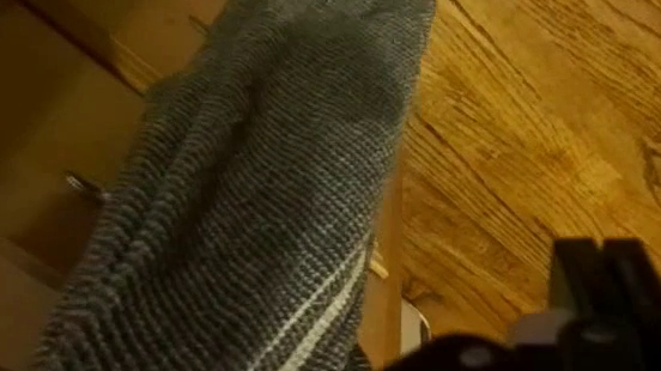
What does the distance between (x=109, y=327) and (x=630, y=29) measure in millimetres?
880

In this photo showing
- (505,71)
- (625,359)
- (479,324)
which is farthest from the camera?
(479,324)

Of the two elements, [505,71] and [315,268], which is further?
[505,71]

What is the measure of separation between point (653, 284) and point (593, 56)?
92.5 centimetres

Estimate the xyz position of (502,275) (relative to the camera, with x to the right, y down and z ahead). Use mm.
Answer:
(229, 120, 1147)

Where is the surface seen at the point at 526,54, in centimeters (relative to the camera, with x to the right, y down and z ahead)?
(23.1, -15.4, 102.1)

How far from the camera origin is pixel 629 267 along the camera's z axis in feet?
0.487

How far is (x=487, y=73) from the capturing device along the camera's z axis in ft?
3.393

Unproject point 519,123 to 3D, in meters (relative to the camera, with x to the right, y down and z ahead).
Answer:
(0.231, -0.076, 1.057)

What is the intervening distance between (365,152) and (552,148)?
74.9cm

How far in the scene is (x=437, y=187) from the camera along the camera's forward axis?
1100 millimetres

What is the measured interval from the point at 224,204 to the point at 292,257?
30 mm

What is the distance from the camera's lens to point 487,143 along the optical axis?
1.070 m

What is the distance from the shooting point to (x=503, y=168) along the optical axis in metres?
1.082

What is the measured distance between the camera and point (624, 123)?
104.6 centimetres

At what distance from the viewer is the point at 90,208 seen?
472 mm

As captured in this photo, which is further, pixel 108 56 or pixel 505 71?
pixel 505 71

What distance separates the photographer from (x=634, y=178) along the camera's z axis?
1076 mm

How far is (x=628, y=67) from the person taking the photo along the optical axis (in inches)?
40.01

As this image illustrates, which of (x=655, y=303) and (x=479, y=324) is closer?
(x=655, y=303)

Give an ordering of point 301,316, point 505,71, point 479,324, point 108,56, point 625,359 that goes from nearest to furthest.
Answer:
point 625,359 → point 301,316 → point 108,56 → point 505,71 → point 479,324

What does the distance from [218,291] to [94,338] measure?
0.138ft

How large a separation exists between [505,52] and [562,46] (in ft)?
0.218
